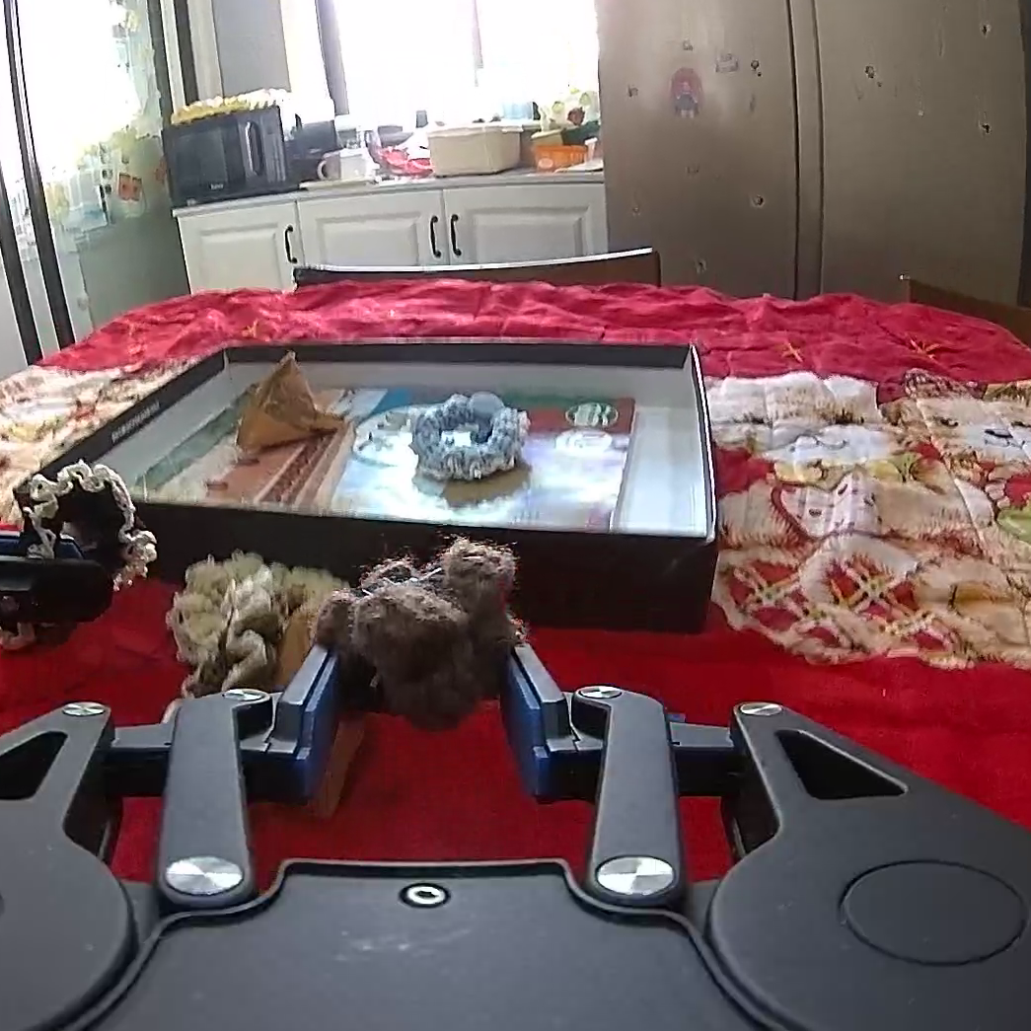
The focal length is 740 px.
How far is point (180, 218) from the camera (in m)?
2.17
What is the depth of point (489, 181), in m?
1.80
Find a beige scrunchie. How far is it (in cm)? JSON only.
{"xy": [231, 621], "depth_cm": 20.1}
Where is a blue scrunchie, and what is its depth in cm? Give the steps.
Location: (462, 438)
Endpoints: (411, 440), (524, 436)
Apparent size = sqrt((524 - 411)^2 + (440 - 436)^2) = 113 px
Physical size ≈ 5.7 cm
Distance = focal length * physical size / apparent size = 740 * 5.7 / 113 = 37.3 cm
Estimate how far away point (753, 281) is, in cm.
134.1
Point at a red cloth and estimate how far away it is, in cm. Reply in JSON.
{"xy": [920, 751], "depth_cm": 17.8}
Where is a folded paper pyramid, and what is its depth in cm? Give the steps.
Location: (285, 420)
Endpoints: (238, 450), (312, 394)
Apparent size = sqrt((312 - 238)^2 + (450 - 394)^2) = 93 px
Physical size ≈ 5.3 cm
Distance = focal length * physical size / apparent size = 740 * 5.3 / 93 = 42.2 cm
